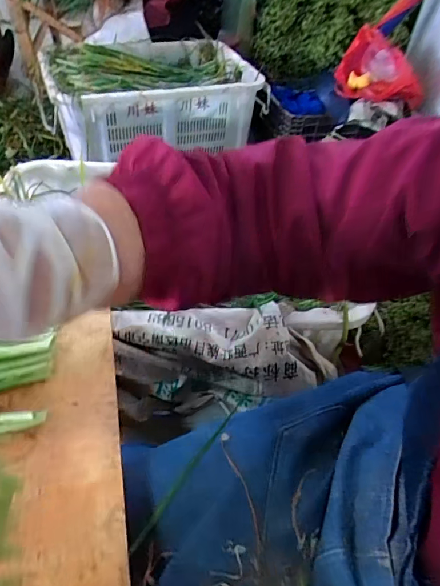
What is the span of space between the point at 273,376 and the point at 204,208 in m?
0.43

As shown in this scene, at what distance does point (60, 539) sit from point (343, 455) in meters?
0.26

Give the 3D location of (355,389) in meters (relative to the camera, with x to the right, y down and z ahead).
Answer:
(0.152, 0.108, 0.458)

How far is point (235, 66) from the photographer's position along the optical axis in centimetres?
134.8

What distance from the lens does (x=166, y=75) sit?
138.1cm

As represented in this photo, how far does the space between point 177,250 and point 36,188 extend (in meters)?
0.81

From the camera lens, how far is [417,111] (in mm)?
1322

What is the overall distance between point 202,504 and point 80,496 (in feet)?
0.41

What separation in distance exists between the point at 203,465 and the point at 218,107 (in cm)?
114.0

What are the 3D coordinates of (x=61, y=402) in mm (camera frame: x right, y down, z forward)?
(-136, 94, 350)

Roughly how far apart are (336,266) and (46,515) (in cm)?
26.6

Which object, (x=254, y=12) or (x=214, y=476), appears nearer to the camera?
(x=214, y=476)

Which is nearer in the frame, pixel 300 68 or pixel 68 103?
pixel 68 103

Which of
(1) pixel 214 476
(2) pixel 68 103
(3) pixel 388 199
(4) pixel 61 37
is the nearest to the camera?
(3) pixel 388 199

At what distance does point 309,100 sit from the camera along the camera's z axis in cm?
128.8

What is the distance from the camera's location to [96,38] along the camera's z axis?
1.38 metres

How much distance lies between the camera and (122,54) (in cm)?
135.5

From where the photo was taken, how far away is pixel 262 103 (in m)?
1.30

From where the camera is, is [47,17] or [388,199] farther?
[47,17]

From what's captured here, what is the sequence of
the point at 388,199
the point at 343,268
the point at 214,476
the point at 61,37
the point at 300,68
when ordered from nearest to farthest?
the point at 388,199 → the point at 343,268 → the point at 214,476 → the point at 300,68 → the point at 61,37

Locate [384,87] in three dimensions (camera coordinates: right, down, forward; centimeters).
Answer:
(50.6, -63.3, 125.6)

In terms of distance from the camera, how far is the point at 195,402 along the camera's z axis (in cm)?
75.3

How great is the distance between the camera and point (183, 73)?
1.42 meters
